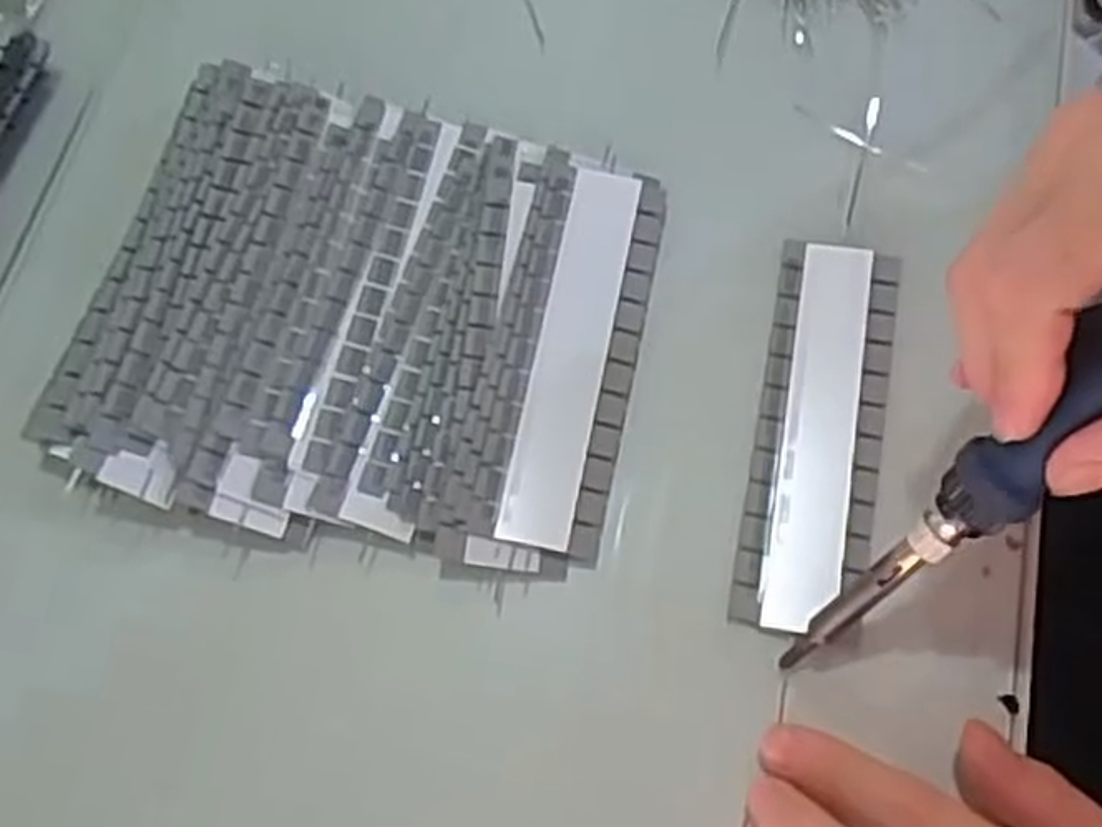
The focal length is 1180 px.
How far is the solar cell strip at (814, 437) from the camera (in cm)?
36.3
